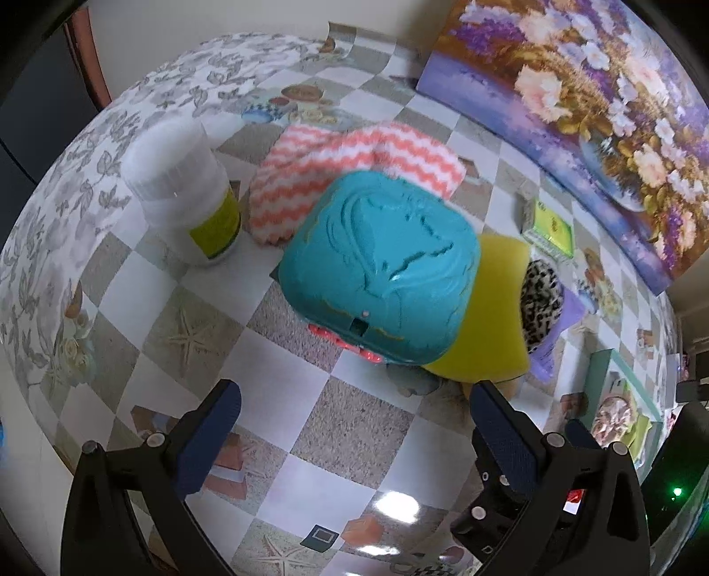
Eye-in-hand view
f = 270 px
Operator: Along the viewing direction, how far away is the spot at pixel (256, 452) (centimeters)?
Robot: 15.6 cm
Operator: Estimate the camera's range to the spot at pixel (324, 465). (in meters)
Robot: 0.160 m
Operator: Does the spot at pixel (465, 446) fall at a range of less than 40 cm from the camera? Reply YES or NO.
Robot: YES
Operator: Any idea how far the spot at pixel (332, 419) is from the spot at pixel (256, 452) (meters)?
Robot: 0.058 m
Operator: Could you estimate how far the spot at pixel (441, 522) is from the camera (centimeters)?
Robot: 15.6 cm
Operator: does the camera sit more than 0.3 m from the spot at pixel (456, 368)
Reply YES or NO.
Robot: NO
